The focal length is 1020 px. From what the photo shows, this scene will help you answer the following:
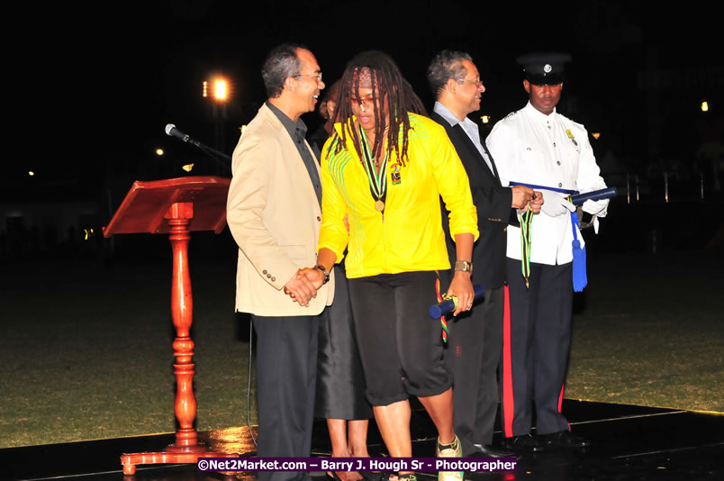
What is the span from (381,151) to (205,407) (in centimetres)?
443

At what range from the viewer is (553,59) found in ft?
17.8

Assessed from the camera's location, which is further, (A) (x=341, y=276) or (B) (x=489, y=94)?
(B) (x=489, y=94)

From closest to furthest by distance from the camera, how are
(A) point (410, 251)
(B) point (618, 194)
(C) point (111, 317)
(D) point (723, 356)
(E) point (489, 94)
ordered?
1. (A) point (410, 251)
2. (D) point (723, 356)
3. (C) point (111, 317)
4. (B) point (618, 194)
5. (E) point (489, 94)

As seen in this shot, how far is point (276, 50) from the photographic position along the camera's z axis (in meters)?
4.48

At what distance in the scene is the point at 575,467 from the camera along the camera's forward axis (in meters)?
4.85

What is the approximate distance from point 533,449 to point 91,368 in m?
6.29

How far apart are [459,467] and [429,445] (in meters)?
1.17

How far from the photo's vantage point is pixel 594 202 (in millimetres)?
5691

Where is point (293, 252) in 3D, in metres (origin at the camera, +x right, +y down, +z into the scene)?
(-0.30, 0.05, 4.42)

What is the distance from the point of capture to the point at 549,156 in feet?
17.9

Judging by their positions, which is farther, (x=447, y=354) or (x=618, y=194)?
(x=618, y=194)

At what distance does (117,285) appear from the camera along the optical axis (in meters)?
22.2

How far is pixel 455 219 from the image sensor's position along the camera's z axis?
430 centimetres

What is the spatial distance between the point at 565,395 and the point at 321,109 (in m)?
3.68

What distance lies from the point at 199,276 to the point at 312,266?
19242mm

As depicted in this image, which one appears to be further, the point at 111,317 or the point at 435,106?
the point at 111,317

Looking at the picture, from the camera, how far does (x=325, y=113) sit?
213 inches

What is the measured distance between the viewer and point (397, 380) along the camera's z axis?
4.18 m

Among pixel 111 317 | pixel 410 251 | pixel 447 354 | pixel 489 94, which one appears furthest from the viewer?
pixel 489 94

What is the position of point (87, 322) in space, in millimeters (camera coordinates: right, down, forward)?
(-3902, 1173, 14469)

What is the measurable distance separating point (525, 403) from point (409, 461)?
1465 millimetres

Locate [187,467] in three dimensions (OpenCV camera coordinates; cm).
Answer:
(-88, 114, 511)
